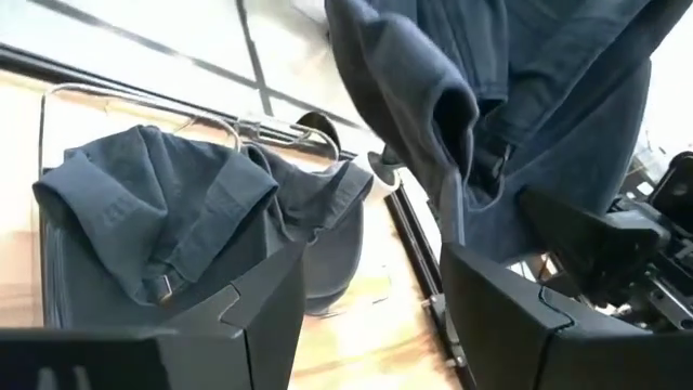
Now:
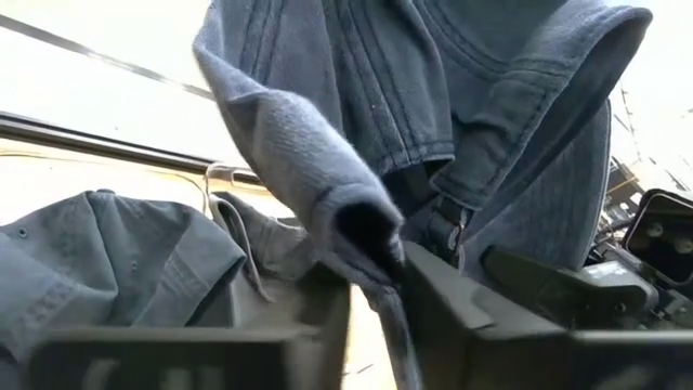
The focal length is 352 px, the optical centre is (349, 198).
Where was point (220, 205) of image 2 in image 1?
[250, 150]
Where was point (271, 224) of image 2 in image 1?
[294, 170]
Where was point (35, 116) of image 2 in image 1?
[80, 65]
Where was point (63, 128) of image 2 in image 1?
[105, 77]
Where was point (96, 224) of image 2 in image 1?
[147, 154]
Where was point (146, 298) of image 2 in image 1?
[191, 220]
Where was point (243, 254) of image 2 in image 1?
[276, 184]
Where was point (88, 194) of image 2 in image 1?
[139, 127]
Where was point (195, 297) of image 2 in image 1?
[235, 217]
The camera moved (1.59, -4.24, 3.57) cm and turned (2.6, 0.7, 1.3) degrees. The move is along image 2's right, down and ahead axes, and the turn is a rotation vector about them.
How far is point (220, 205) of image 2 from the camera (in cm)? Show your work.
Match in image 1: (250, 150)
Lens distortion: small
Without the rotation = (250, 150) rotated by (-2.6, -0.7, -1.3) degrees = (245, 168)
Disparity in y = 168 − 205 = -37 px
Pixels from centre = 168 − 198 = -30 px
Depth = (focal length × move down − pixels from centre × move ahead) ÷ disparity = (352 × (-4.24) − (-30) × 3.57) ÷ (-37) = (-1492.48 − (-107.1)) ÷ (-37) = -1385.38 ÷ (-37) = 37.4 cm
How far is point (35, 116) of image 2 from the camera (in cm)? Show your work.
Match in image 1: (80, 65)
Lens distortion: small
Without the rotation = (80, 65) rotated by (-2.6, -0.7, -1.3) degrees = (75, 88)
Disparity in x = 75 − 35 = 40 px
Pixels from centre = 75 − 349 = -274 px
Depth = (focal length × move right − pixels from centre × move ahead) ÷ disparity = (352 × 1.59 − (-274) × 3.57) ÷ 40 = (559.68 − (-978.18)) ÷ 40 = 1537.86 ÷ 40 = 38.4 cm
